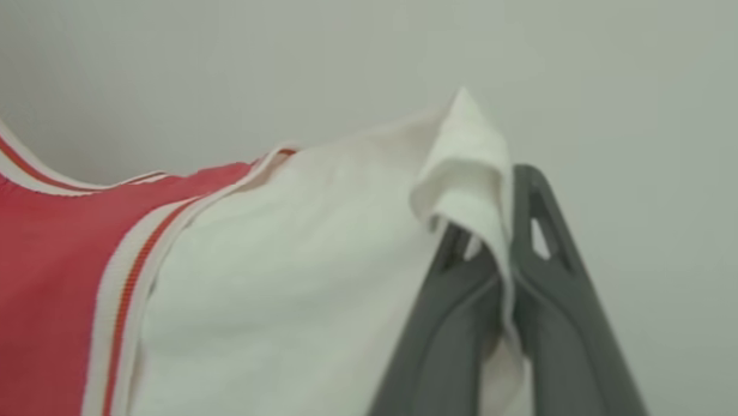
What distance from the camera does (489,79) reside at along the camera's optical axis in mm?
307

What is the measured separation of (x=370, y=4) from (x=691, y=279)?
8.94 inches

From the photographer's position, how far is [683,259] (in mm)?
288

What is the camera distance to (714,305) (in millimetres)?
285

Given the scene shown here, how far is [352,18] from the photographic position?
1.044 feet

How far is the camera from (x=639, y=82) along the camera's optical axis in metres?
0.273

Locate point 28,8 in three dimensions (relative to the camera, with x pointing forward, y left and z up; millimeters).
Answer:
(364, 190, 114)

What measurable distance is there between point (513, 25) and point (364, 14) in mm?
81

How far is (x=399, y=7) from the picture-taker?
30.8 centimetres

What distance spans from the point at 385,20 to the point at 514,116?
0.087 metres

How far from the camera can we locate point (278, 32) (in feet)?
1.091

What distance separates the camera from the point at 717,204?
27.5 centimetres

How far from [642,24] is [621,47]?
0.051ft

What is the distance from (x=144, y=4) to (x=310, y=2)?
0.313 ft

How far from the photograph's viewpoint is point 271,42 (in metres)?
0.335

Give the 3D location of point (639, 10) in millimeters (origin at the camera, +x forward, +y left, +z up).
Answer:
(265, -133, 99)

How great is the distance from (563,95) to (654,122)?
0.049m

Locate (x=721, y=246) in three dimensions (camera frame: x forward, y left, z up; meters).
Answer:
(0.279, -0.183, -0.022)
